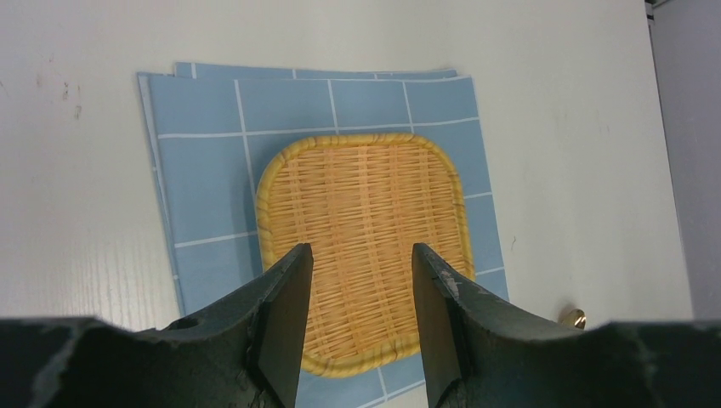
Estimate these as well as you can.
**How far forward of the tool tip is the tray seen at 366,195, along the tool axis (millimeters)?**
138 millimeters

